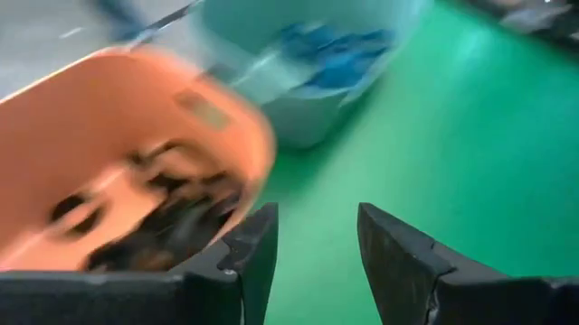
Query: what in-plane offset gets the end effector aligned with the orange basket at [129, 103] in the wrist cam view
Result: left 17.2 cm, up 1.5 cm
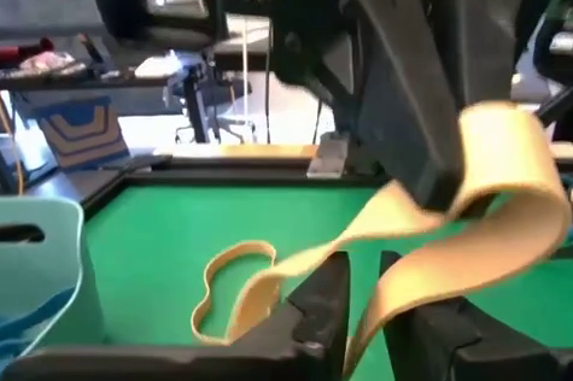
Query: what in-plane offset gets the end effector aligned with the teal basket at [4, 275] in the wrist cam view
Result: left 28.6 cm, down 11.5 cm
